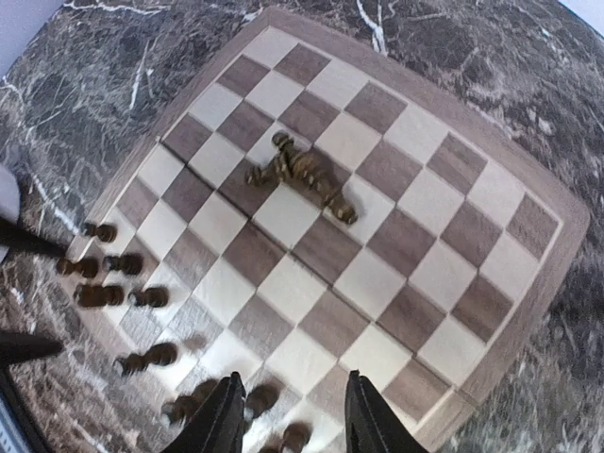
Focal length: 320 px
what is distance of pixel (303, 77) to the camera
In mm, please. Estimated at 202 mm.
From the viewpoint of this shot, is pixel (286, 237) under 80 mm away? No
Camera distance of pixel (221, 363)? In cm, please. The depth is 18.0 cm.
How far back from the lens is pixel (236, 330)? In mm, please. Close to 181 mm.
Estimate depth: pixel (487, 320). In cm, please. About 15.4 cm from the camera.
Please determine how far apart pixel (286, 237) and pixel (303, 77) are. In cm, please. That's roughly 10.8 cm.
